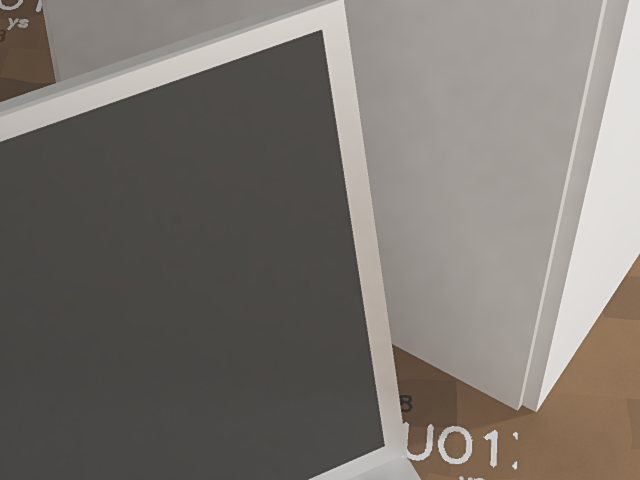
Check: pixel [427, 259] nearer than 40 cm to camera? Answer: No
Check: pixel [108, 189] nearer than 92 cm to camera? Answer: Yes
Check: pixel [148, 162] nearer than 30 cm to camera? Answer: No
Check: pixel [85, 57] nearer than 100 cm to camera? Answer: Yes
